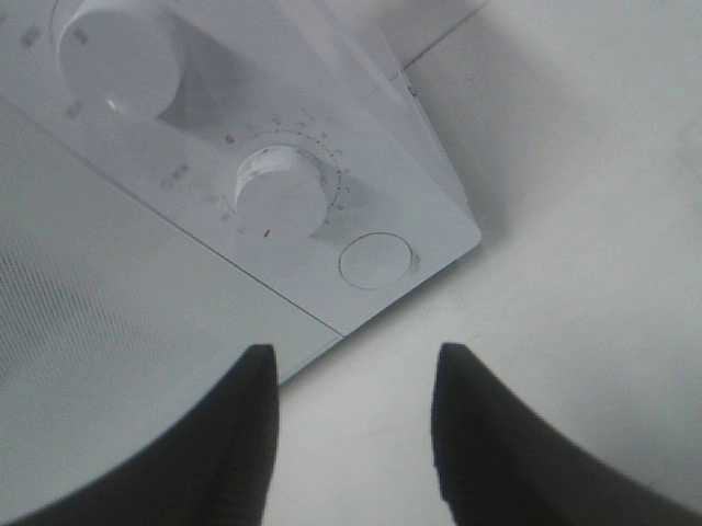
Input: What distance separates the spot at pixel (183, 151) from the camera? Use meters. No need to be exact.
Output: 0.21 m.
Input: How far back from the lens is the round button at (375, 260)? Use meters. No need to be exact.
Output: 0.26 m.
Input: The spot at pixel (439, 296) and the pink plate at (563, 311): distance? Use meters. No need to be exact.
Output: Pink plate not visible.
